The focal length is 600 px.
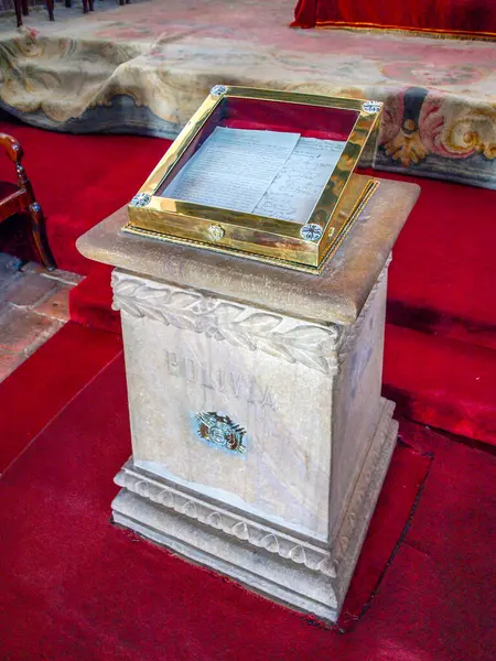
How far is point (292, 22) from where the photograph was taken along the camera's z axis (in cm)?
387

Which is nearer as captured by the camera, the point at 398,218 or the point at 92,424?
the point at 398,218

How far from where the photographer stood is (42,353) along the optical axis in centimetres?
214

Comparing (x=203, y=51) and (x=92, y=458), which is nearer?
(x=92, y=458)

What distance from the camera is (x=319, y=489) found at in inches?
50.3

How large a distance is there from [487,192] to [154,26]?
243 cm

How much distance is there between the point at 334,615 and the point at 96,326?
1376 mm

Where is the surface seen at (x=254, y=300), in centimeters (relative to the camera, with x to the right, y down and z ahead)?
(1, -5, 106)

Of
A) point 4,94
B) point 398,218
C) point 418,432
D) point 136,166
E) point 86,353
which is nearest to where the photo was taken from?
point 398,218

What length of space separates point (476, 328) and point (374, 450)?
542 millimetres

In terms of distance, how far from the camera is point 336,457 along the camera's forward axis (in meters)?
1.27

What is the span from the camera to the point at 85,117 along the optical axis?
319 cm

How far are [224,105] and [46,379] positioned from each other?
45.1 inches

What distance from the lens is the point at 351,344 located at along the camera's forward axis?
115 cm

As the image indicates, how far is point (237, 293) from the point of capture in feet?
3.52

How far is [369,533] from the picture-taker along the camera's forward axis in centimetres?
150

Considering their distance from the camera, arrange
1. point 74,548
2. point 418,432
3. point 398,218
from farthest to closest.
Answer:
point 418,432 > point 74,548 > point 398,218

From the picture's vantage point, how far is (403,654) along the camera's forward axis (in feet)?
4.13

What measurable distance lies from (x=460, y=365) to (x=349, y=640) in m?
0.89

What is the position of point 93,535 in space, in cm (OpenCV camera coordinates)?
(-39, 52, 151)

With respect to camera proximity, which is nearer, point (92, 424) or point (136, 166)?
point (92, 424)

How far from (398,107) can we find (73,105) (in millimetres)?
1774

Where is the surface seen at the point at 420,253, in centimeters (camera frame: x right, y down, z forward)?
(60, -27, 208)
